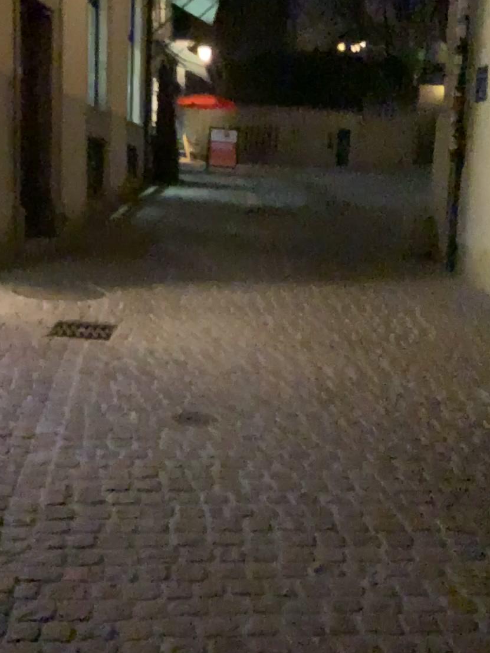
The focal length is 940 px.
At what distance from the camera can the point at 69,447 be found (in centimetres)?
363

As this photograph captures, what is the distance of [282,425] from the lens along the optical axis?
158 inches

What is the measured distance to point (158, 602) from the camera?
8.31ft

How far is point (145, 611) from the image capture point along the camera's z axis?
249cm

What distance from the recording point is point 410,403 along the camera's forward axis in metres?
4.40

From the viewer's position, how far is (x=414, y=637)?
2.41 metres

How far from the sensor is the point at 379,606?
8.39 feet

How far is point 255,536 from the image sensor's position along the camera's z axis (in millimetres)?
2961
